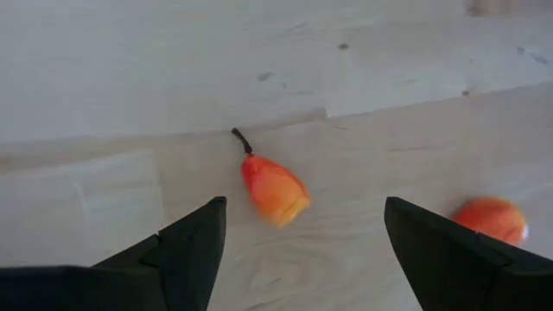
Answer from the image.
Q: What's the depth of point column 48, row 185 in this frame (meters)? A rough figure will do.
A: It's about 0.12 meters away.
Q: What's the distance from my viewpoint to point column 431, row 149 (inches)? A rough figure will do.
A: Approximately 7 inches.
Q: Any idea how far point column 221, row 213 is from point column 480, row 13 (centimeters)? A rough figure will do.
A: I'd say 19 centimeters.
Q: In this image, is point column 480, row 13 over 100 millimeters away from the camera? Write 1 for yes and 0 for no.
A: 1
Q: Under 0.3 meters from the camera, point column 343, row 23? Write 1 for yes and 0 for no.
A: 1
